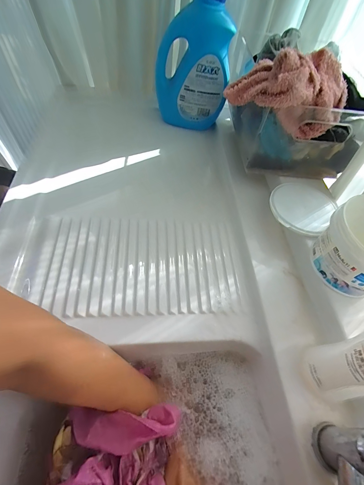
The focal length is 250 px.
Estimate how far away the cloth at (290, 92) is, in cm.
39.6
